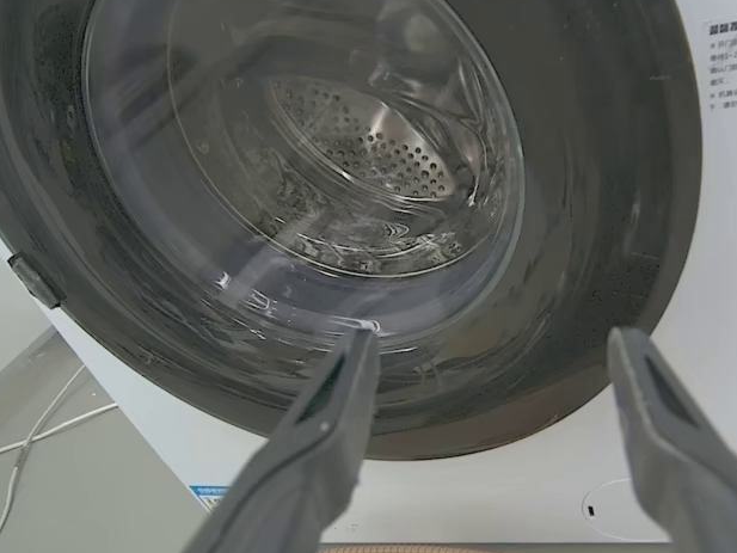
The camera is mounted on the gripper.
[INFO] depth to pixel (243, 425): 562 millimeters.
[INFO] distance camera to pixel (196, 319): 537 millimeters.
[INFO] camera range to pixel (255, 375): 540 millimeters.
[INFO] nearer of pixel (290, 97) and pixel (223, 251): Pixel (290, 97).
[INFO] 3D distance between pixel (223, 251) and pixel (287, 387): 128 millimeters.
